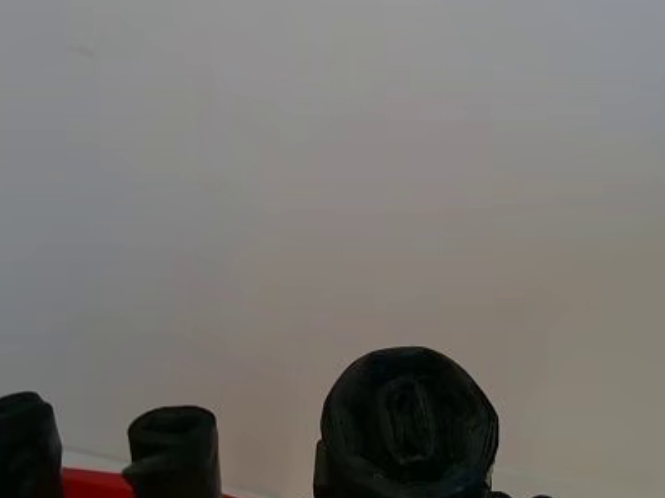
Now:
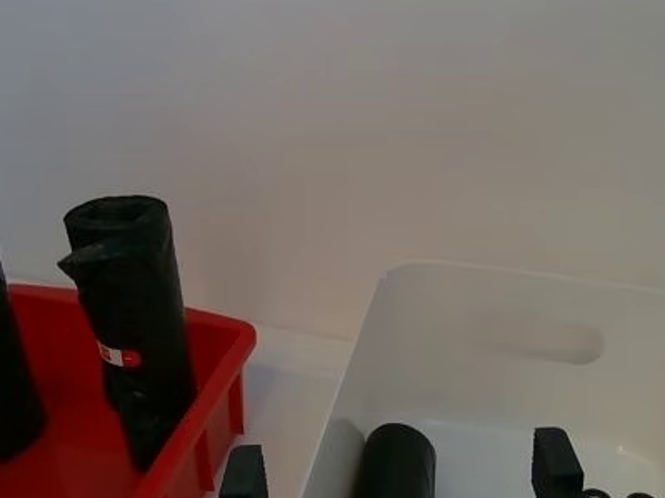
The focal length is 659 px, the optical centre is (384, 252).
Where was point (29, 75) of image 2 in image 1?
[87, 273]
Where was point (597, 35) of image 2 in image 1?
[582, 261]
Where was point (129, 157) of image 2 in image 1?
[169, 344]
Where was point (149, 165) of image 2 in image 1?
[187, 352]
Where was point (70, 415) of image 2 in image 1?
out of view
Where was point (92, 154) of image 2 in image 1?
[137, 340]
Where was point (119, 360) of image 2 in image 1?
out of view
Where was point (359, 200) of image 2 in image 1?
hidden
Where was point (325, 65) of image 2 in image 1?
[349, 276]
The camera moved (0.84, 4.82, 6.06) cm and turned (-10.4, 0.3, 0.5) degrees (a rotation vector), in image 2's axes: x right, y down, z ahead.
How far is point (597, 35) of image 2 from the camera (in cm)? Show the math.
Same point in image 1: (582, 261)
Lens distortion: small
With the camera's turn undone = (582, 261) rotated by (10.4, -0.3, -0.5) degrees = (581, 139)
Parallax in y = 139 − 35 = 104 px
Pixels from centre = 139 − 252 = -113 px
Depth = (focal length × move down − pixels from centre × move ahead) ÷ parallax = (659 × 4.82 − (-113) × 6.06) ÷ 104 = (3176.38 − (-684.78)) ÷ 104 = 3861.16 ÷ 104 = 37.1 cm
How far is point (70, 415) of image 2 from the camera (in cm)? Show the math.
Same point in image 1: out of view, so can't triangulate
Estimated depth ≈ 41.5 cm
